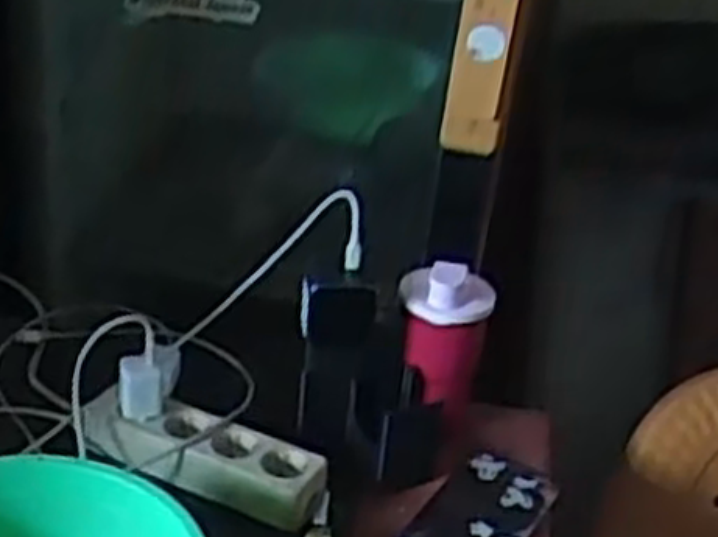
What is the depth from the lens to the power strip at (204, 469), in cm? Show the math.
Edges: (83, 407), (321, 501)
Real size across the view ≈ 20.2 cm
Apparent size = √((321 − 83)² + (501 − 407)²) = 256 px
Focal length ≈ 1180 px
Depth = focal length × real size / apparent size = 1180 × 20.2 / 256 = 93.1 cm
